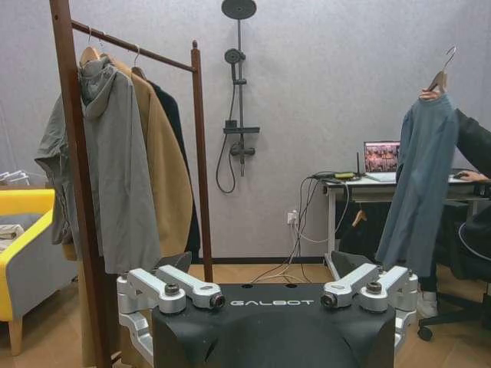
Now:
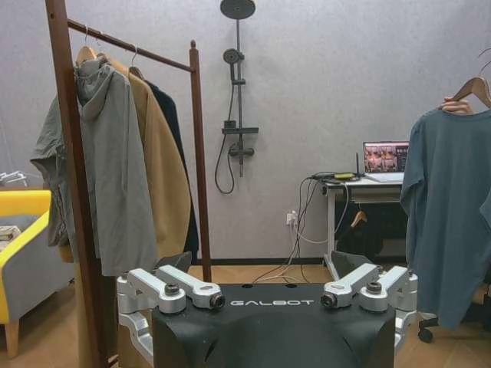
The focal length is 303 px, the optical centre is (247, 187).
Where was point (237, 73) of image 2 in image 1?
[238, 73]
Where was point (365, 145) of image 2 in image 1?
[366, 144]
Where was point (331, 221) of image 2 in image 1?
[332, 220]
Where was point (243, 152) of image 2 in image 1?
[244, 152]
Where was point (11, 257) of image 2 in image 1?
[14, 256]
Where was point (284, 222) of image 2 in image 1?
[284, 222]
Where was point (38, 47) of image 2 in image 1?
[41, 47]
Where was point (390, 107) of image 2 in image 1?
[391, 107]
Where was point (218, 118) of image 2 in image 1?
[219, 118]
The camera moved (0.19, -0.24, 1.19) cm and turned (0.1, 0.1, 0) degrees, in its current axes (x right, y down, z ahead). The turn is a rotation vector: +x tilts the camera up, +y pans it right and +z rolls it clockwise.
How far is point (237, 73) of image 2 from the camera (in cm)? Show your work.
Same point in image 1: (238, 73)
Lens distortion: small
With the camera's turn undone = (238, 73) rotated by (-0.1, -0.1, 0) degrees = (237, 74)
Disparity in y = 74 - 73 = 1 px, too small to triangulate
Depth ≈ 223.9 cm
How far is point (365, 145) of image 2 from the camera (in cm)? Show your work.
Same point in image 1: (366, 144)
Lens distortion: small
With the camera's turn undone = (366, 144) rotated by (-0.1, -0.1, 0) degrees = (365, 145)
Disparity in x = 365 - 365 = 0 px, too small to triangulate
Depth ≈ 213.5 cm
